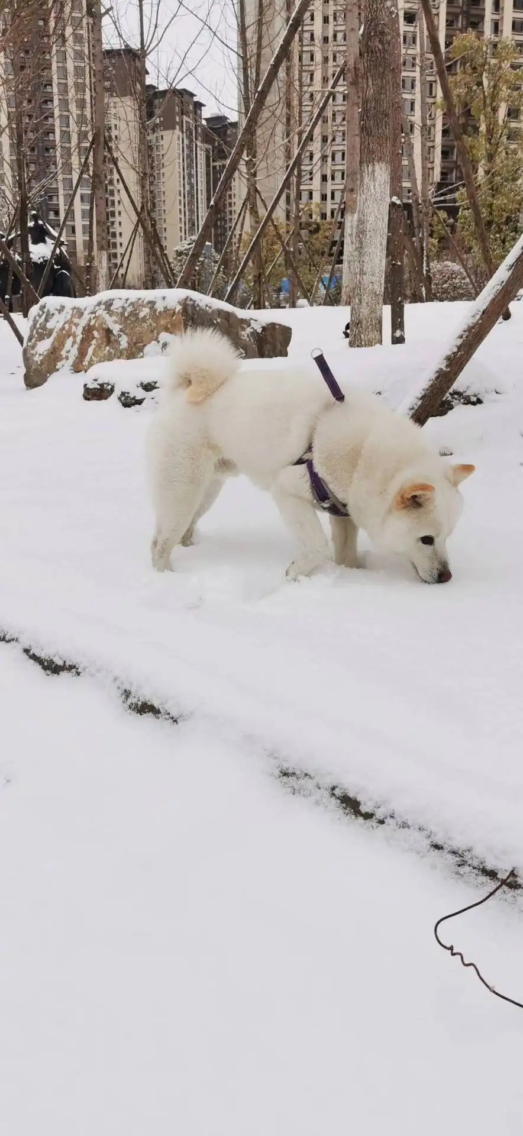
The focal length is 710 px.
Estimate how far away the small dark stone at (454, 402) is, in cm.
454.7
